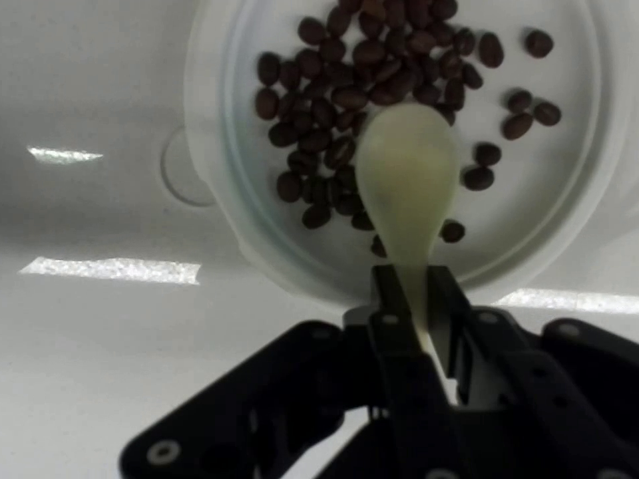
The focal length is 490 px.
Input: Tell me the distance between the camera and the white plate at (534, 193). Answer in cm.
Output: From the lens, the white plate at (534, 193) is about 19.3 centimeters away.
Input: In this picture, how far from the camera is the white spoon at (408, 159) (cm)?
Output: The photo places the white spoon at (408, 159) at a depth of 17.4 centimeters.
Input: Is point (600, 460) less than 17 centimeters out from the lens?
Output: Yes
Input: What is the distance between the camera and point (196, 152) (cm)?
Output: The distance from the camera to point (196, 152) is 16.4 centimeters.
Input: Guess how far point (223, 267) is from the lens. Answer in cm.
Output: Measured from the camera, point (223, 267) is 17.9 centimeters away.
